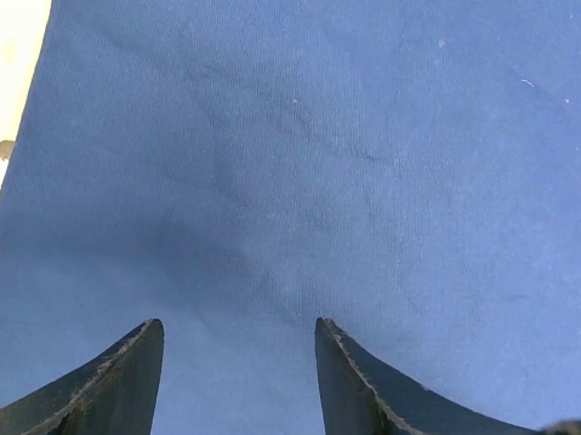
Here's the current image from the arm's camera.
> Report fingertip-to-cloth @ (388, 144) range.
It's 0.099m.
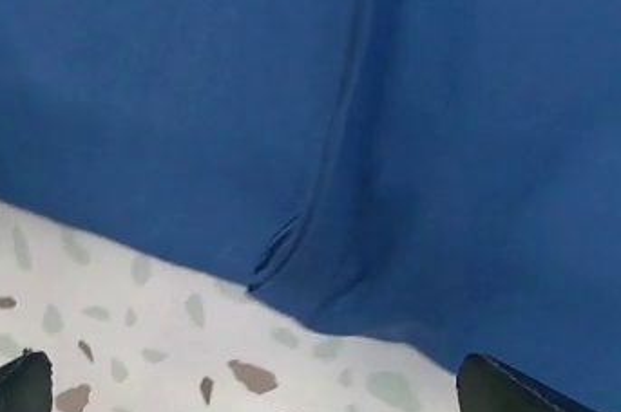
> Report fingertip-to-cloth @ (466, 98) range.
It's 0.115m.
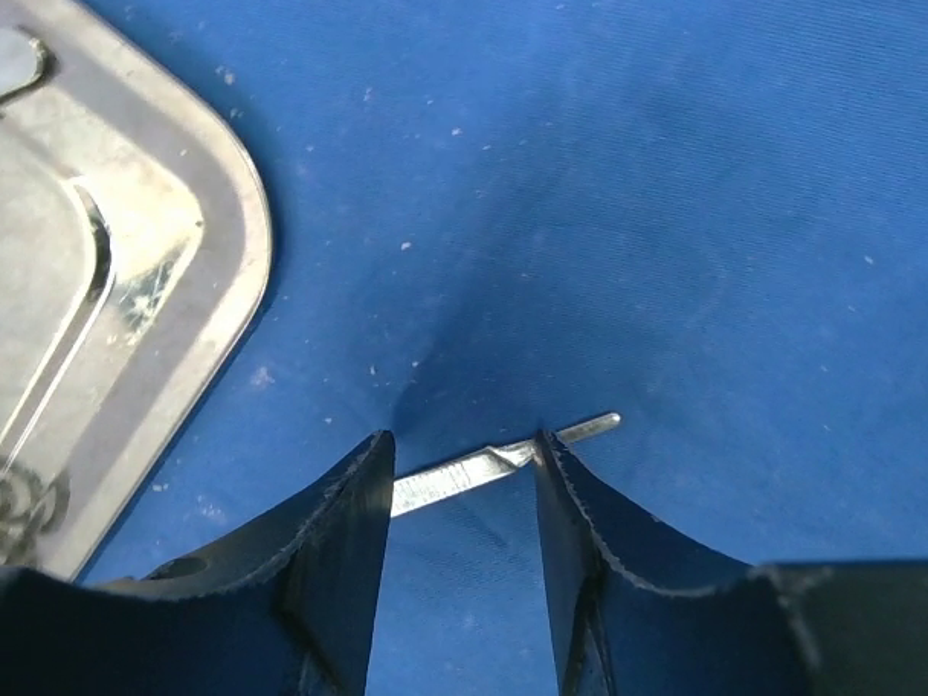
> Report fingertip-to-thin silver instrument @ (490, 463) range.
It's 0.013m.
